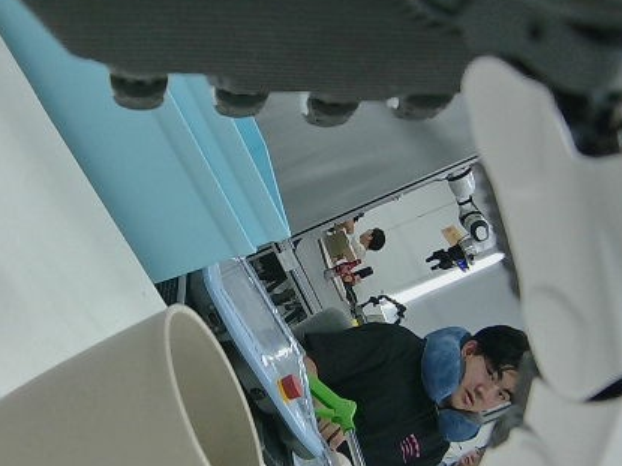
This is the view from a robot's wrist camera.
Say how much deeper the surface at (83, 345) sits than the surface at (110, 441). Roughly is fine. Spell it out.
Nineteen centimetres
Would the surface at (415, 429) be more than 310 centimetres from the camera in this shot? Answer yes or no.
No
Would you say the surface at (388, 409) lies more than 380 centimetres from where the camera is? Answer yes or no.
No
